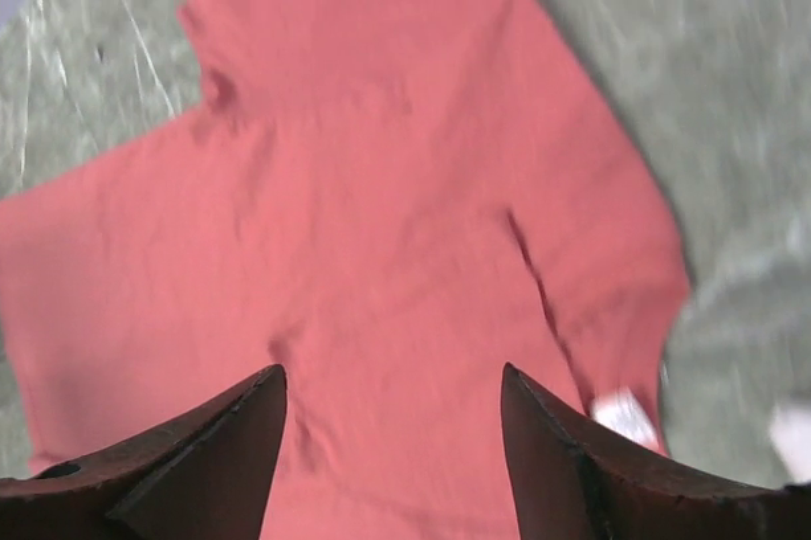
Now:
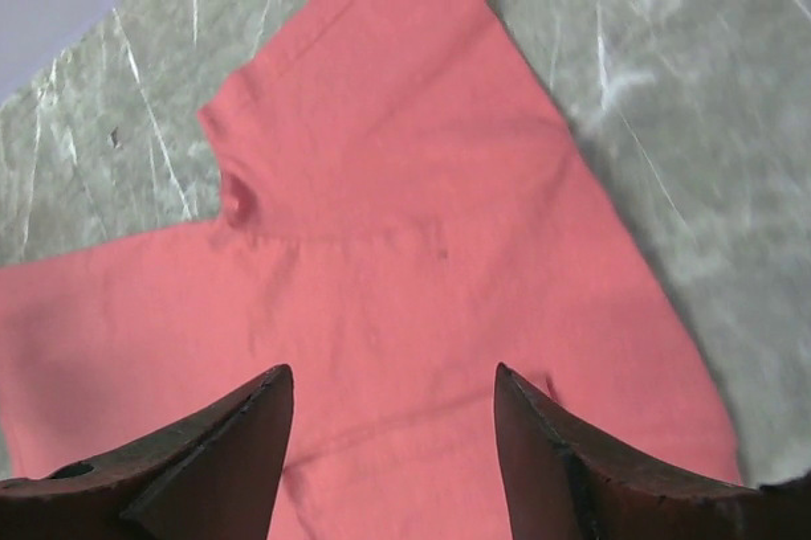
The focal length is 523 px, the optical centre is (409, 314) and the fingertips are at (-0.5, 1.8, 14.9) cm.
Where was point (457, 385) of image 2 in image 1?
[427, 231]
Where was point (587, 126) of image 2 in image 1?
out of view
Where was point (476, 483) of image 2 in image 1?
[449, 325]
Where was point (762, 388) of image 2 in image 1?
[703, 187]
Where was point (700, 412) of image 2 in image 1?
[648, 221]
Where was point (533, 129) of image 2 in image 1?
out of view
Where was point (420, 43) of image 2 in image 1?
out of view
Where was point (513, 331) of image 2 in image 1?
[474, 170]
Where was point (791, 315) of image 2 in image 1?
[725, 112]
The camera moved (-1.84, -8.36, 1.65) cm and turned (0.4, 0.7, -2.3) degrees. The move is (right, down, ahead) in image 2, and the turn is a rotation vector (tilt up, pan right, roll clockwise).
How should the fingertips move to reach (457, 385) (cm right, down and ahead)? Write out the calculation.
In image 1: (427, 231)
Lens distortion: small
Corrected for the turn = (427, 231) rotated by (-0.4, -0.7, 2.3) degrees = (424, 235)
Disparity in y = 235 - 385 = -150 px
Pixels from centre = 235 - 314 = -79 px
Depth = (focal length · move down - pixels from centre · move ahead) / disparity = (523 · (-8.36) - (-79) · 1.65) / (-150) = (-4372.28 - (-130.35)) / (-150) = -4241.93 / (-150) = 28.3 cm
Right of the camera = (x - centre x) · depth / focal length = (457 - 409) · 28.3 / 523 = 2.6 cm
Down from the camera = (y - centre y) · depth / focal length = (385 - 314) · 28.3 / 523 = 3.8 cm
Offset = (right, down, depth) - fingertips = (2.6, 3.8, 28.3) - (-0.5, 1.8, 14.9) = (3.1, 2.0, 13.4) cm
Between the fingers? no
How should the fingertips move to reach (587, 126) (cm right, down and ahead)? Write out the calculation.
In image 1: out of view, so can't triangulate
Depth ≈ 24.3 cm
Right of the camera = (x - centre x) · depth / focal length = (587 - 409) · 24.3 / 523 = 8.3 cm
Down from the camera = (y - centre y) · depth / focal length = (126 - 314) · 24.3 / 523 = -8.7 cm
Offset = (right, down, depth) - fingertips = (8.3, -8.7, 24.3) - (-0.5, 1.8, 14.9) = (8.8, -10.5, 9.4) cm
Between the fingers? no
